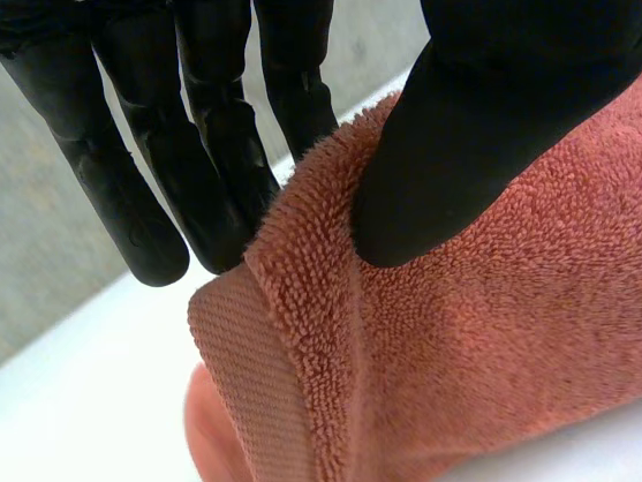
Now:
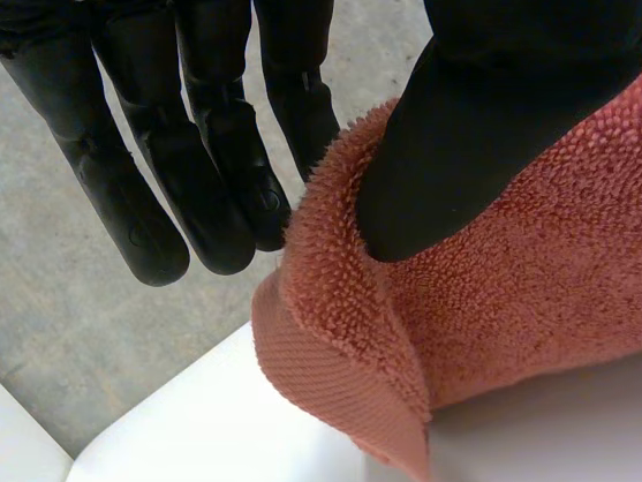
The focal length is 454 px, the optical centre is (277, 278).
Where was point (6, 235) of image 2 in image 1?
out of view
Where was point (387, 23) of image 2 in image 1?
out of view
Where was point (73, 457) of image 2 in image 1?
out of view
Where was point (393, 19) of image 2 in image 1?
out of view
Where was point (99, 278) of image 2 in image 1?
out of view
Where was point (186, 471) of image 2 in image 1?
[84, 409]
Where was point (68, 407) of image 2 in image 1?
out of view
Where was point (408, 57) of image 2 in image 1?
hidden
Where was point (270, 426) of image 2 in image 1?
[160, 368]
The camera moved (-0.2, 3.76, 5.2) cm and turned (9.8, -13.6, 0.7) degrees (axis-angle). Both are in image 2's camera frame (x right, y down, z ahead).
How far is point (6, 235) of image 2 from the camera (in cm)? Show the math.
Match in image 1: out of view, so can't triangulate
Depth by eye ≈ 55.8 cm
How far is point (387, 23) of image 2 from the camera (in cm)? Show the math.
Match in image 1: out of view, so can't triangulate
Depth by eye ≈ 62.5 cm
